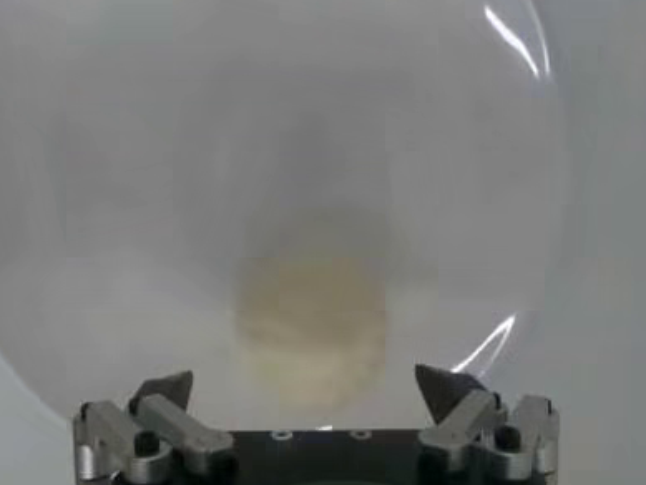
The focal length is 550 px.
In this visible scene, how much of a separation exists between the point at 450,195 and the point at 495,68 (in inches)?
2.85

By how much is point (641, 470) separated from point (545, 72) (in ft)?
0.94

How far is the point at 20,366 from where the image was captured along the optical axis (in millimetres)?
239

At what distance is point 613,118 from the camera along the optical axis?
0.36 metres

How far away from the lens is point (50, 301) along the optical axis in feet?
0.80

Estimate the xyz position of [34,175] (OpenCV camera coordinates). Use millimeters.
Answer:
(-130, -30, 237)

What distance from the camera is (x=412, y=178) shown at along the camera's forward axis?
0.999ft

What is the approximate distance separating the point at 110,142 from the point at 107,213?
0.03 meters

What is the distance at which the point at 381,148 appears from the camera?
297mm

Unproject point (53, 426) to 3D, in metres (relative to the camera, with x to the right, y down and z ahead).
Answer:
(-0.130, 0.089, 0.253)

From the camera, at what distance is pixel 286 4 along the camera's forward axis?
0.27 meters

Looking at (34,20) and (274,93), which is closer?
(34,20)

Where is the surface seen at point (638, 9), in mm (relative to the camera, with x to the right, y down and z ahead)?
(196, -145, 356)

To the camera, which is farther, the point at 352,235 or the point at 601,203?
the point at 601,203

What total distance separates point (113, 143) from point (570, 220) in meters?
0.27

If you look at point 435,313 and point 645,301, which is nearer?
point 435,313

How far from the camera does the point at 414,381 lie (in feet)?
1.04

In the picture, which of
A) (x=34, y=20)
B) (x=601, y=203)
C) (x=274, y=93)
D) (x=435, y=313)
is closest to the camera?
(x=34, y=20)

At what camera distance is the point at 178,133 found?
10.24 inches

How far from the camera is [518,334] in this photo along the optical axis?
34.3 centimetres

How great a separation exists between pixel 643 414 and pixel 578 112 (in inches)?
8.41

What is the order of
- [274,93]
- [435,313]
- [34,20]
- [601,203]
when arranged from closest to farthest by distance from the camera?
[34,20] < [274,93] < [435,313] < [601,203]

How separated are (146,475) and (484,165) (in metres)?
0.25
